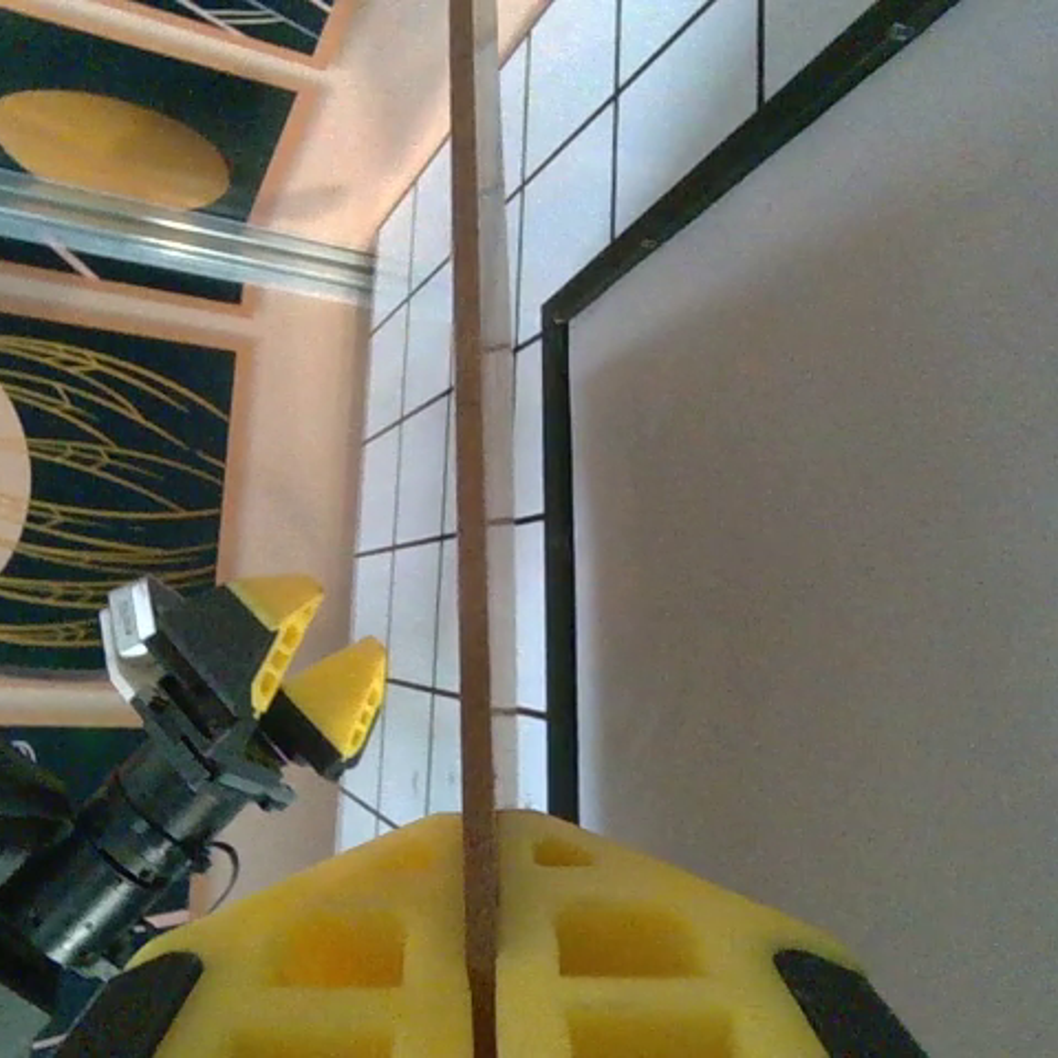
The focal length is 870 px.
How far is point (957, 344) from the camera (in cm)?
23.4
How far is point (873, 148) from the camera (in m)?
0.27
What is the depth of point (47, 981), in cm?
38.5
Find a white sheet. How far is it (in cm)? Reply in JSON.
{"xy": [862, 554], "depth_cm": 25.7}
